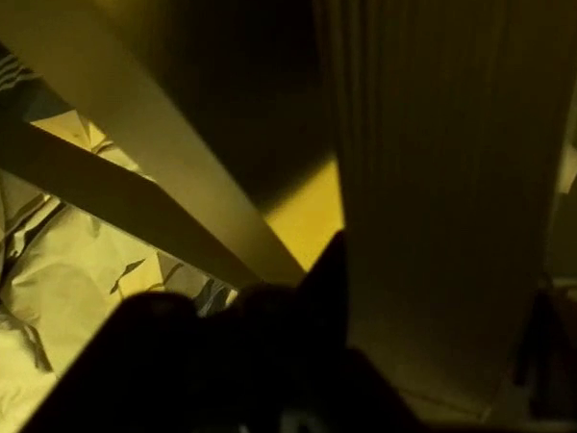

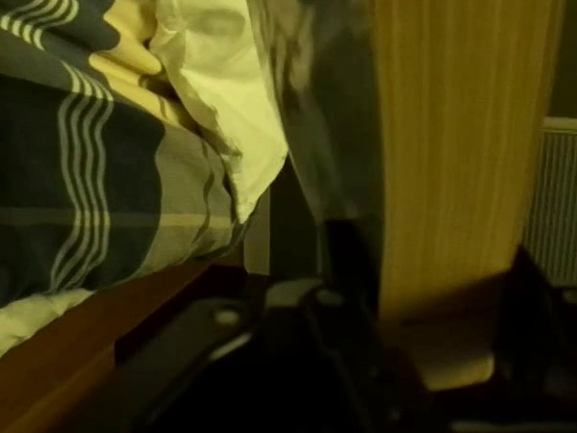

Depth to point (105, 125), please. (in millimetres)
roughly 432 mm

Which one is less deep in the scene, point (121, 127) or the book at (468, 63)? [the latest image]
the book at (468, 63)

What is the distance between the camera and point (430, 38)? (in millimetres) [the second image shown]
roughly 101 mm

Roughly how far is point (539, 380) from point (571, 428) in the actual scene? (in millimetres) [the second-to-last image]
roughly 33 mm

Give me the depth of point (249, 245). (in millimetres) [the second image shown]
roughly 2773 mm

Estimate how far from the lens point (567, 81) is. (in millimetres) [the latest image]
roughly 2226 mm

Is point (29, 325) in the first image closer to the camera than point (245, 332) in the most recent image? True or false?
false

